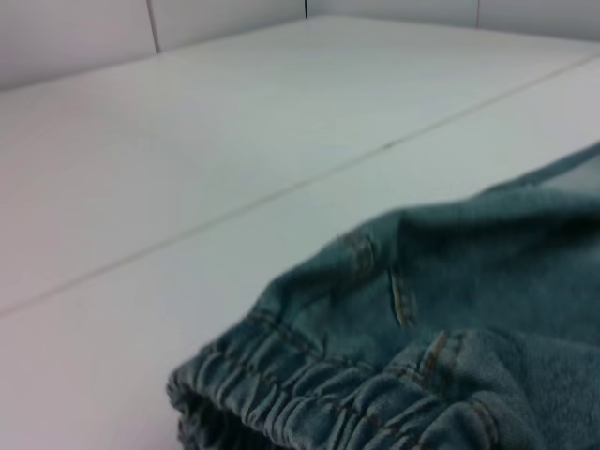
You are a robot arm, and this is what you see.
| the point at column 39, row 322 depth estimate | 0.336 m |
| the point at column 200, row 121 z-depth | 0.643 m |
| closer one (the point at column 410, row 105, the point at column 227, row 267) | the point at column 227, row 267 |
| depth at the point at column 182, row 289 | 0.354 m |
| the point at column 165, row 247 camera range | 0.401 m |
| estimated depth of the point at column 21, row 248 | 0.414 m |
